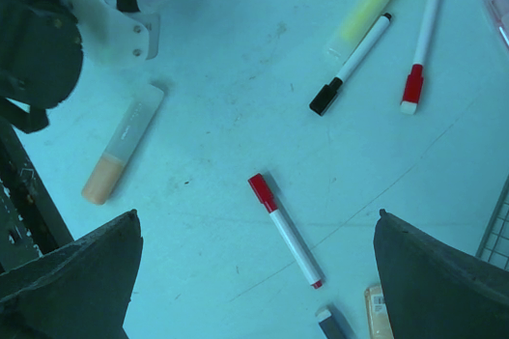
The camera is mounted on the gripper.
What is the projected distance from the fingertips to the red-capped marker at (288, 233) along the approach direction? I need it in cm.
~10 cm

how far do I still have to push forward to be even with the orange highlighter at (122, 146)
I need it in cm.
~17 cm

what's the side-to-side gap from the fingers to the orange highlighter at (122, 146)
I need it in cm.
left by 12 cm

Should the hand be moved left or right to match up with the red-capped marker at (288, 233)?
right

